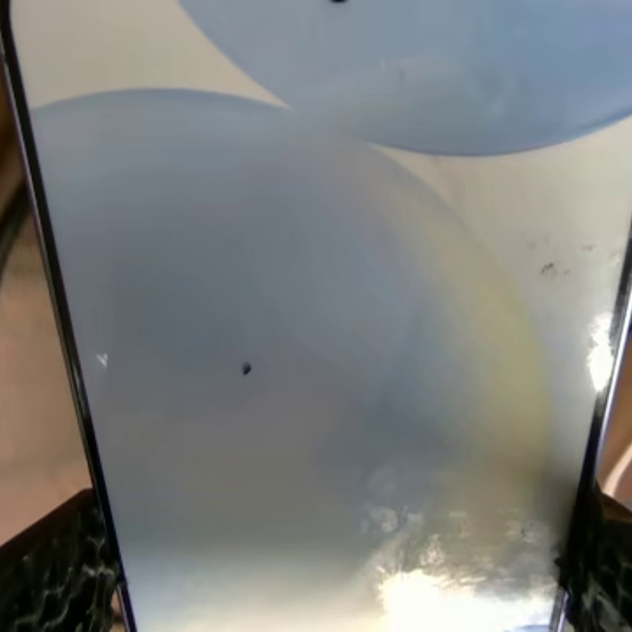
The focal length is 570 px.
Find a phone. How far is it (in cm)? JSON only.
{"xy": [344, 176], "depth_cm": 7.3}
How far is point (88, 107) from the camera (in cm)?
6.9
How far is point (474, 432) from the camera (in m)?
0.085
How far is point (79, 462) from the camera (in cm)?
18.5
